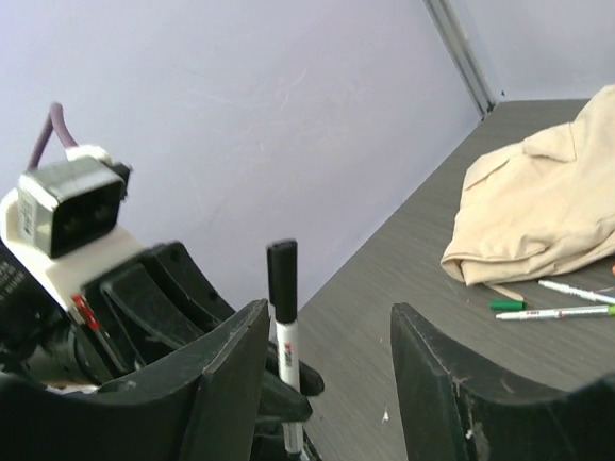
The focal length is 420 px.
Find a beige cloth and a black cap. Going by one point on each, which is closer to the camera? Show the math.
Beige cloth: at (566, 197), depth: about 52.9 cm
Black cap: at (282, 252), depth: about 18.3 cm
Compare the depths: 18.3 < 52.9
Closer: black cap
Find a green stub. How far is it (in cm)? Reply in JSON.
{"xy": [502, 306], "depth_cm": 52.0}
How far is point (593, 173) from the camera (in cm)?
51.9
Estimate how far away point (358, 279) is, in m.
0.753
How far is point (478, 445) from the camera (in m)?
0.060
